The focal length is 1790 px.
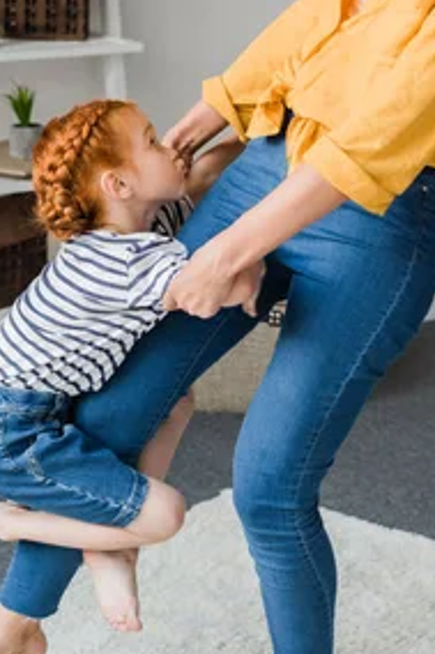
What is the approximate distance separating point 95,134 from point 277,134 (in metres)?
0.24

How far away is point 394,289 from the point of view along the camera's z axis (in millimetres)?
2190

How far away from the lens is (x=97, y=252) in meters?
2.22

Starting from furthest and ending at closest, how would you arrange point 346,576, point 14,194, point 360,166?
point 14,194, point 346,576, point 360,166

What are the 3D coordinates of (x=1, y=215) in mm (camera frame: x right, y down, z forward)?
(-437, -225, 3597)

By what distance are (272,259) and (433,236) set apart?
8.0 inches

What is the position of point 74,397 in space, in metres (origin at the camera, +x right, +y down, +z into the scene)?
(-0.18, 0.09, 2.32)

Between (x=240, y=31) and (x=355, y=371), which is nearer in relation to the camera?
(x=355, y=371)

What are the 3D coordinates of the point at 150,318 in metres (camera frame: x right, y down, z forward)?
(-0.08, -0.01, 2.23)

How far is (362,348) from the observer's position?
2.21 meters

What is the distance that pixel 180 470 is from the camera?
343 centimetres

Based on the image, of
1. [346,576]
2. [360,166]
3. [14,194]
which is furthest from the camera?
[14,194]

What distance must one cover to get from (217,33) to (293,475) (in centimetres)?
199

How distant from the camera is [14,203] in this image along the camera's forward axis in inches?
143

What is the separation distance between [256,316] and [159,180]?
0.21 metres

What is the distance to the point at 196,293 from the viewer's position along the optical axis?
6.90 feet

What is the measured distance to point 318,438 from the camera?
2.22m

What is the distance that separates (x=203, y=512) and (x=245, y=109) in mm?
983

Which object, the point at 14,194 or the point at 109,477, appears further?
the point at 14,194

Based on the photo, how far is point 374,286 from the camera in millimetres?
2183

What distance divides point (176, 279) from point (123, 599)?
43cm

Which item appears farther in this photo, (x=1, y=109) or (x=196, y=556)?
(x=1, y=109)

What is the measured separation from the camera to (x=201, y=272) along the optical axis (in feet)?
6.86
